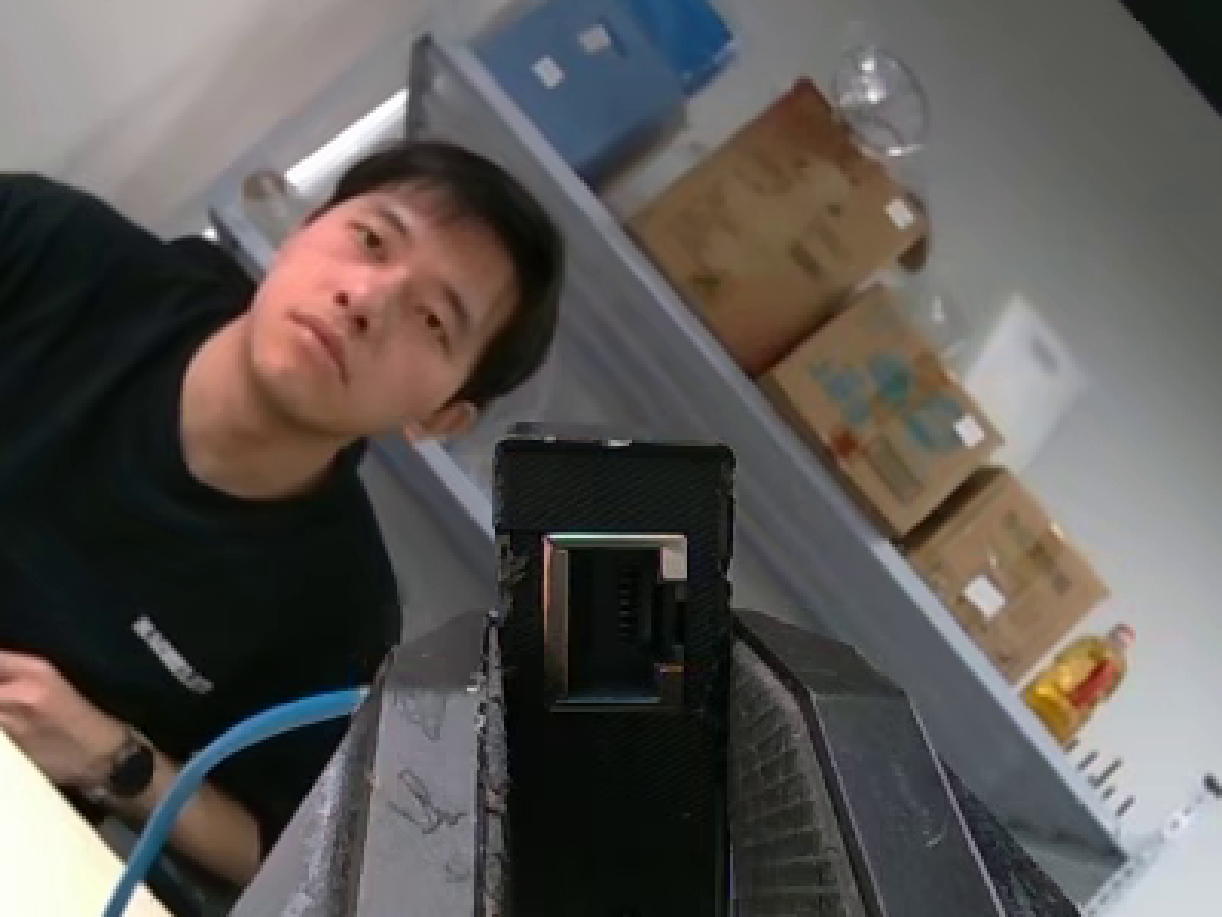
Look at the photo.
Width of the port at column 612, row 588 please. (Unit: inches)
0.5
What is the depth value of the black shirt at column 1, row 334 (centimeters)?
84.6
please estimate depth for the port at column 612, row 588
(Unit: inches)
4.0
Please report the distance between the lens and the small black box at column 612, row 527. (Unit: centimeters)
10.4
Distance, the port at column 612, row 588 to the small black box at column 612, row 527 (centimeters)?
0.5
